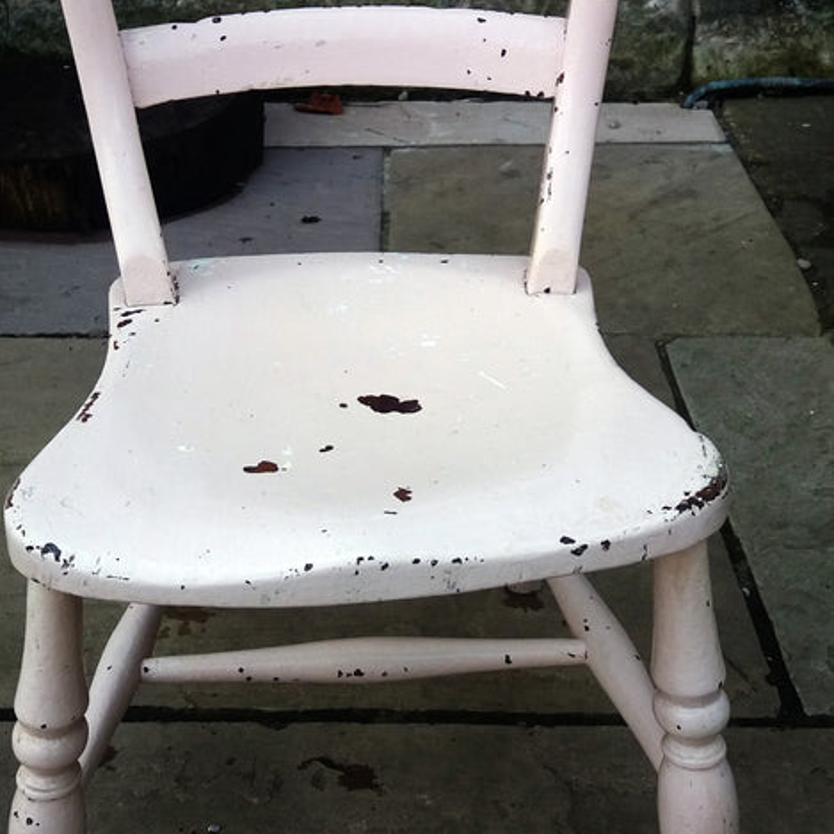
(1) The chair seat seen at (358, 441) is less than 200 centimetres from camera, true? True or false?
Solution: True
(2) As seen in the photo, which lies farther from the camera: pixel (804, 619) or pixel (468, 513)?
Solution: Pixel (804, 619)
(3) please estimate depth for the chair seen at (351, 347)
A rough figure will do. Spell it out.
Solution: One hundred thirty-four centimetres
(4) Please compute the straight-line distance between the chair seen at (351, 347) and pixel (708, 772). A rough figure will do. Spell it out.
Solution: Thirty-two centimetres
